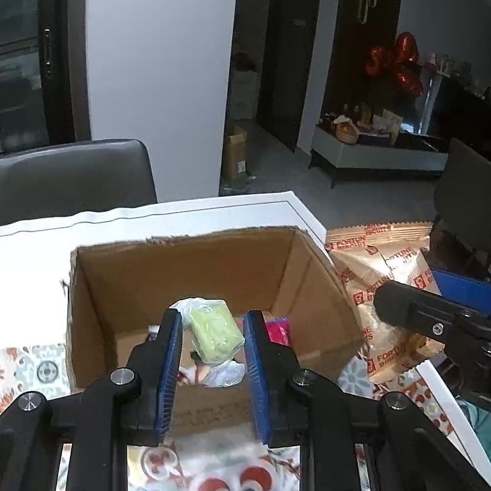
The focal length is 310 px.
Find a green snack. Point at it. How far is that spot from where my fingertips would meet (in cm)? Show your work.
Where the fingertips would meet: pixel (211, 321), depth ≈ 13.1 cm
Green snack: pixel (217, 335), depth ≈ 11.5 cm
Ahead = object depth - fingertip depth = 11.5 - 13.1 = -1.6 cm
Right of the fingertips ≈ 0.2 cm
Down from the fingertips ≈ 0.2 cm
Distance = √(ahead² + right² + down²) = √((-1.6)² + 0.2² + 0.2²) = 1.6 cm
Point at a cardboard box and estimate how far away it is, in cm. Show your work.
Location: (234, 164)
Opposite edges: (233, 181), (234, 125)
Size in pixels = √((234 - 233)² + (181 - 125)²) = 56 px
Physical size ≈ 28.1 cm
Depth = focal length × physical size / size in pixels = 310 × 28.1 / 56 = 155.6 cm
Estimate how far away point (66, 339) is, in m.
0.19
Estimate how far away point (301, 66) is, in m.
2.39
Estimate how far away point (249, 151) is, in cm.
268.6
